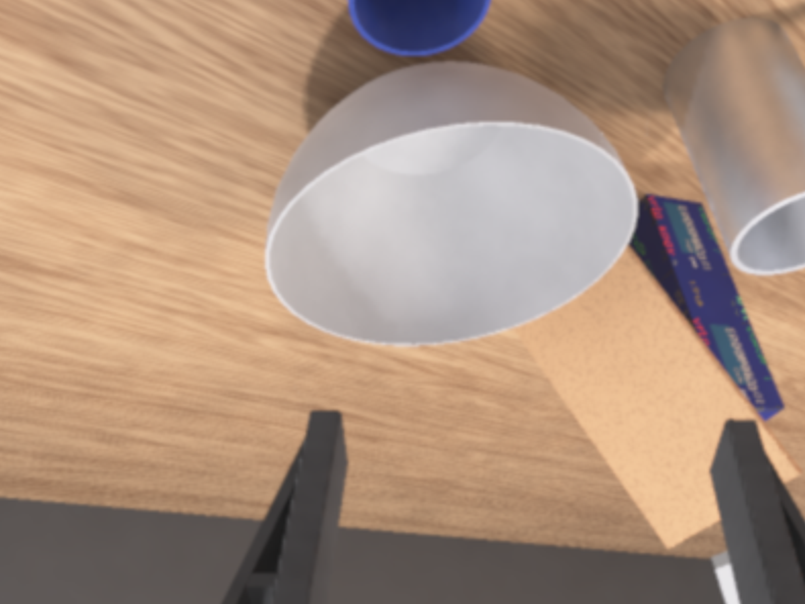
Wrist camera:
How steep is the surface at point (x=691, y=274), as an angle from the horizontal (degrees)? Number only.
90
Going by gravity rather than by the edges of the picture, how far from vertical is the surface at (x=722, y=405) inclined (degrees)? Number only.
26
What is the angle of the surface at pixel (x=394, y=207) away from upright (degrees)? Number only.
43
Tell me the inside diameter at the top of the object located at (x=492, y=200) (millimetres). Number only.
174
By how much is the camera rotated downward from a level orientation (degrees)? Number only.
31
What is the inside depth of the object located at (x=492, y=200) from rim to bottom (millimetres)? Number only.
83
